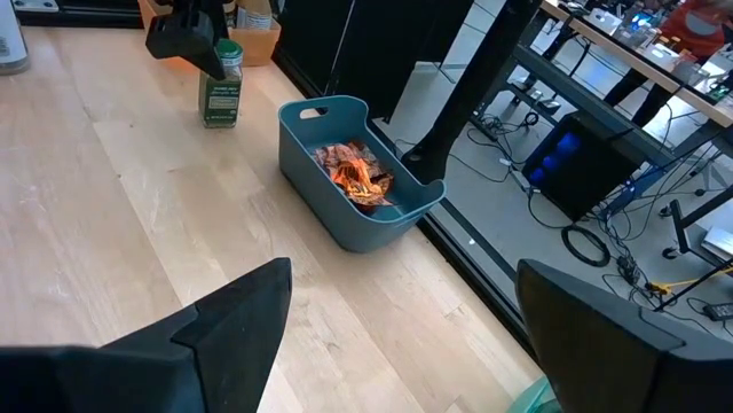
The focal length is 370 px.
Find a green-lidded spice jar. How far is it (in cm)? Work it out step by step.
Location: (218, 92)
Endpoints: (199, 83), (241, 83)
Size in pixels = 241 − 199 = 42 px
True size ≈ 5.0 cm
Depth = focal length × true size ÷ size in pixels = 370 × 5.0 ÷ 42 = 44.0 cm
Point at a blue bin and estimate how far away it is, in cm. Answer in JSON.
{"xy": [362, 233], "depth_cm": 39.9}
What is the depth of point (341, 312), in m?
0.385
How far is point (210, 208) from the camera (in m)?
0.413
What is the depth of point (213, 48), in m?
0.349
